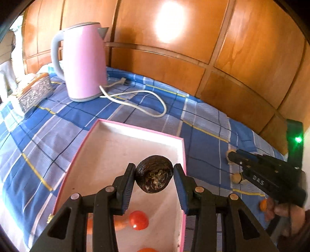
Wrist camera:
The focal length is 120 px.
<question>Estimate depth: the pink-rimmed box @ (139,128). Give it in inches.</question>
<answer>Its depth is about 10 inches.</answer>
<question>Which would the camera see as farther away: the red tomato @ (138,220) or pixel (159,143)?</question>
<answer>Probably pixel (159,143).</answer>
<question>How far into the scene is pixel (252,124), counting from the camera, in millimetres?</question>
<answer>Maybe 408 millimetres.</answer>
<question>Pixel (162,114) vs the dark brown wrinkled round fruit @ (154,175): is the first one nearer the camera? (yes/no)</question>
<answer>no</answer>
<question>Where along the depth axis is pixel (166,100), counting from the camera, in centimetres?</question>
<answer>39 centimetres from the camera.</answer>
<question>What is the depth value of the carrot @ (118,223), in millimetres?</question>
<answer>The carrot @ (118,223) sits about 126 millimetres away.</answer>
